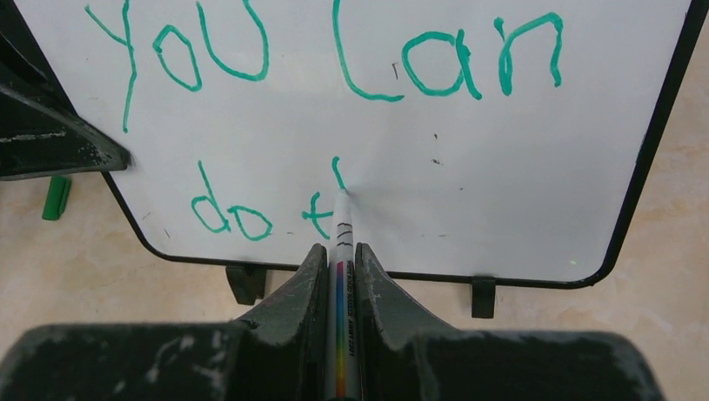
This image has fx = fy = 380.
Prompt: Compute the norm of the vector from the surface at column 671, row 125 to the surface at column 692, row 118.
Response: 0.6 inches

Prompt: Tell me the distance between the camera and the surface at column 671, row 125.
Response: 10.3 inches

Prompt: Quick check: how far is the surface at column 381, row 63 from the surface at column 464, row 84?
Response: 1.4 inches

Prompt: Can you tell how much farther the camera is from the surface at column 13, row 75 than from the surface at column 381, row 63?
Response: 1.7 inches

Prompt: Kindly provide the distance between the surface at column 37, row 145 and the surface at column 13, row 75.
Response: 1.5 inches

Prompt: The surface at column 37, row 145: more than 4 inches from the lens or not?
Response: yes

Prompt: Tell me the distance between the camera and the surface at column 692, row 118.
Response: 10.3 inches

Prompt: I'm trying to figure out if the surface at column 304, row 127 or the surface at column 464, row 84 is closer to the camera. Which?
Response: the surface at column 464, row 84

